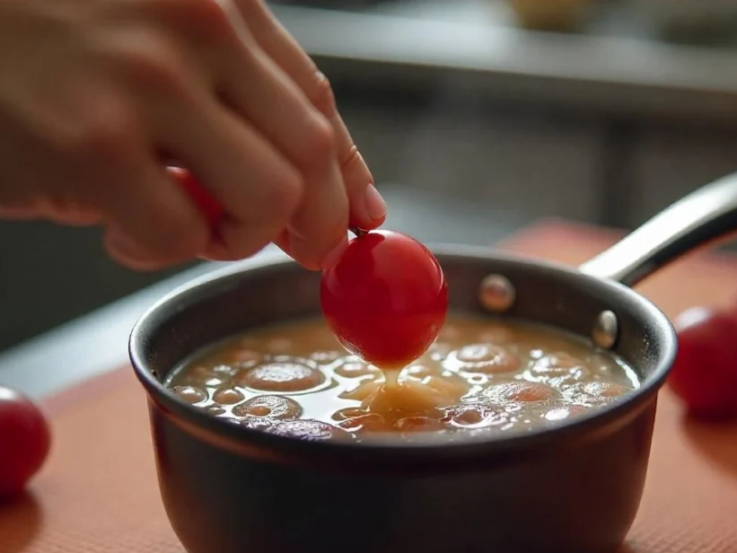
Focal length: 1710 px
the spot at pixel <63, 57>/the spot at pixel <97, 405> closer to camera: The spot at pixel <63, 57>
3D dist the metal pot rim near <423, 439> to the spot at pixel <74, 196>: 96 millimeters
the metal pot rim near <423, 439> z-depth: 386 millimeters
the spot at pixel <236, 94> camera distance: 371 millimeters
depth to the spot at pixel <74, 196>: 352 millimeters
